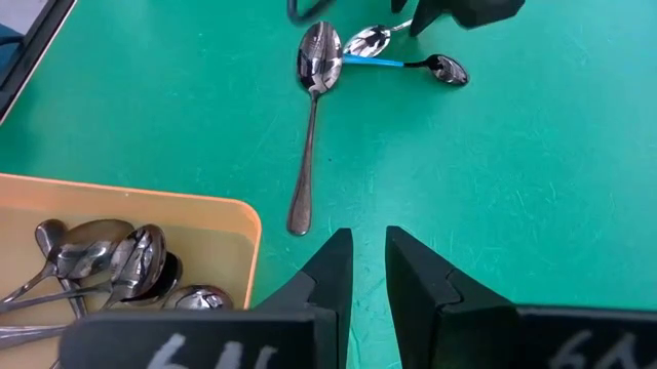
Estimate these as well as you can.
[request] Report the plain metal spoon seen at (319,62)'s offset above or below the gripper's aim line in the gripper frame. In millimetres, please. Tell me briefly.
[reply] Approximately 55 millimeters up.
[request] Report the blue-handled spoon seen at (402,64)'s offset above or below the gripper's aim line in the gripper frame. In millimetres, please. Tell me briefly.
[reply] Approximately 52 millimeters up.
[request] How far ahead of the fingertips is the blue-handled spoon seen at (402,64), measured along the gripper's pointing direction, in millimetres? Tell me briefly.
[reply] The blue-handled spoon seen at (402,64): 284 millimeters.
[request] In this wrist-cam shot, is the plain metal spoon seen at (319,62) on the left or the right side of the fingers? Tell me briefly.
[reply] I'd say left.
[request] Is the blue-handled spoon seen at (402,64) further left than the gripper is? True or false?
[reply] false
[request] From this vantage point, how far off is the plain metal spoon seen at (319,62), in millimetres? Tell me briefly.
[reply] It's roughly 308 millimeters from the lens.
